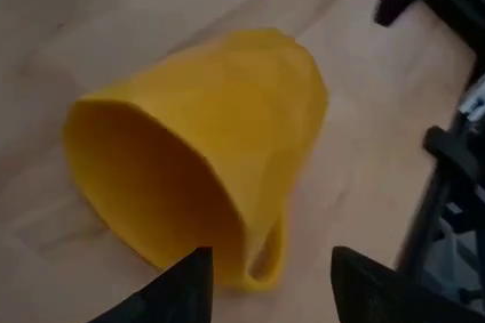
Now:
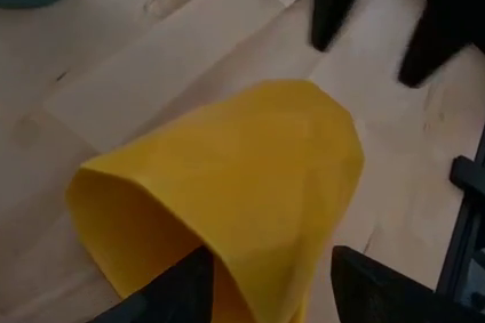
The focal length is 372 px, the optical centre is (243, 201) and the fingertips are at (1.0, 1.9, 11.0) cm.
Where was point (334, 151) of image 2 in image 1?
[302, 88]
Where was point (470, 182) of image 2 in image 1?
[443, 150]
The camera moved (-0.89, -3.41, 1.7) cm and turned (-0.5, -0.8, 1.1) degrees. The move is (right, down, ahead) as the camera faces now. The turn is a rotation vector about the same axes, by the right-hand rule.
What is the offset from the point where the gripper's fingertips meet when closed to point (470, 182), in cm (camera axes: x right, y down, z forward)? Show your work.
Same point in image 1: (443, 150)
Lens distortion: small
Corrected for the turn = (443, 150) rotated by (0.5, 0.8, -1.1) degrees = (449, 142)
Disparity in y = 142 - 182 = -40 px
Pixels from centre = 142 - 201 = -59 px
Depth = (focal length * move down - pixels from centre * move ahead) / disparity = (372 * (-3.41) - (-59) * 1.7) / (-40) = (-1268.52 - (-100.3)) / (-40) = -1168.22 / (-40) = 29.2 cm
Right of the camera: about 18.1 cm
Down from the camera: about -1.6 cm
From the fingertips = (right, down, depth) - fingertips = (18.1, -1.6, 29.2) - (1.0, 1.9, 11.0) = (17.1, -3.5, 18.2) cm
Between the fingers? no
